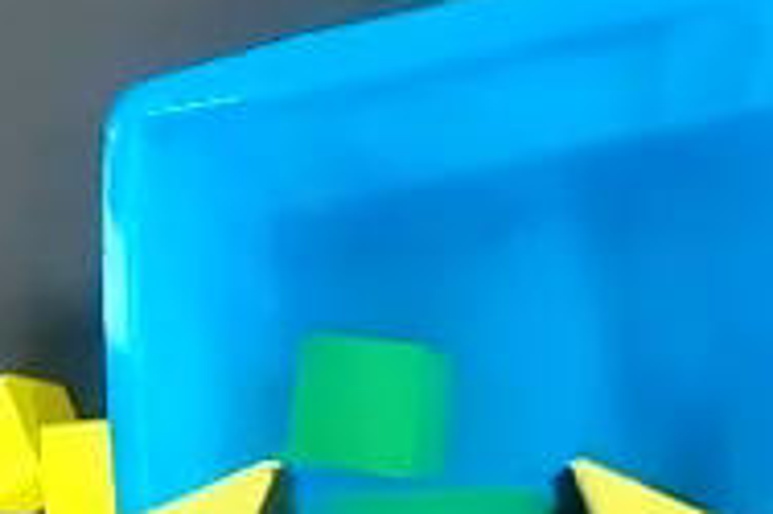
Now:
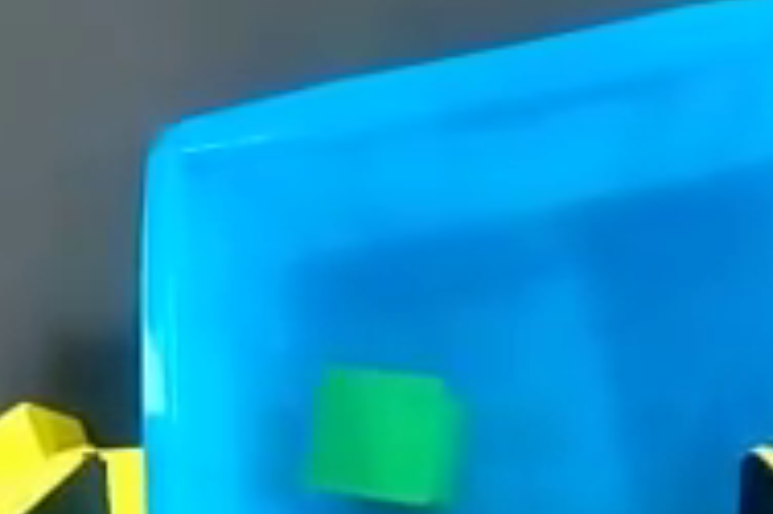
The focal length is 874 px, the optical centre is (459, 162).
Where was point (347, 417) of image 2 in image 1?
[327, 387]
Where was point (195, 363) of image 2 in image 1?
[165, 335]
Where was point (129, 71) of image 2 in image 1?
[105, 22]
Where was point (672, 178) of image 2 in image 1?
[667, 126]
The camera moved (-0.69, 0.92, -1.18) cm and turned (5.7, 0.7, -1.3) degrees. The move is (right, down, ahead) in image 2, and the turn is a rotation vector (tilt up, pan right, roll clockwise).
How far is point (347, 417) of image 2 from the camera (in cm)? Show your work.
Same point in image 1: (327, 387)
Lens distortion: too large to triangulate
Depth by eye ~ 19.3 cm
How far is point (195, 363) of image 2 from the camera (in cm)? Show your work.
Same point in image 1: (165, 335)
Lens distortion: too large to triangulate
Depth by eye ~ 18.0 cm
